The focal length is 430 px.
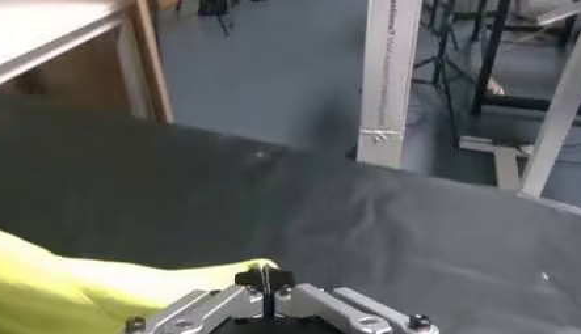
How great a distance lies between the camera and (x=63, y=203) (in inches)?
16.83

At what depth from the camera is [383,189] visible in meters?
0.46

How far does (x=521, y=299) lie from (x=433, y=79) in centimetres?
217.6

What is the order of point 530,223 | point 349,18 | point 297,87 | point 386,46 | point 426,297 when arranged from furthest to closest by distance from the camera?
point 349,18, point 297,87, point 386,46, point 530,223, point 426,297

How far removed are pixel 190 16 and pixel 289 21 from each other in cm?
83.3

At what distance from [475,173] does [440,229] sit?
1530mm

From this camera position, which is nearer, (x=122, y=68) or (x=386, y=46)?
(x=386, y=46)

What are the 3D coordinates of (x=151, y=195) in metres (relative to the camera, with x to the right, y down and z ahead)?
(-0.146, 0.030, 0.440)

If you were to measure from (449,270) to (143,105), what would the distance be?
1.18 m

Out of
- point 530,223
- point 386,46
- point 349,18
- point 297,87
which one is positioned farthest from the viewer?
point 349,18

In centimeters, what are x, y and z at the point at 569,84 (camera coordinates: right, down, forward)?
(73.0, -21.6, 122.2)

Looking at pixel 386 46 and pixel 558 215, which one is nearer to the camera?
pixel 558 215

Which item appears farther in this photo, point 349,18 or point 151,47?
point 349,18

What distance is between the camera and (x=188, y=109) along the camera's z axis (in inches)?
91.24

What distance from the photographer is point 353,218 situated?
1.378ft

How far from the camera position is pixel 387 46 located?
3.516 feet

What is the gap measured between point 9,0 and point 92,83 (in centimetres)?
34.2

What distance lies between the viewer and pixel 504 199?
0.44 metres

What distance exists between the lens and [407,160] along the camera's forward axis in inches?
74.40

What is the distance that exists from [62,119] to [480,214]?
1.712 feet

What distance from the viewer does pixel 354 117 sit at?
225.2 centimetres

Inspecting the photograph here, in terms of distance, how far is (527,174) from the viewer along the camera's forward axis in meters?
1.45

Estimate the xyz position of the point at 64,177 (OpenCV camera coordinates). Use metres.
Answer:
(-0.255, 0.012, 0.462)
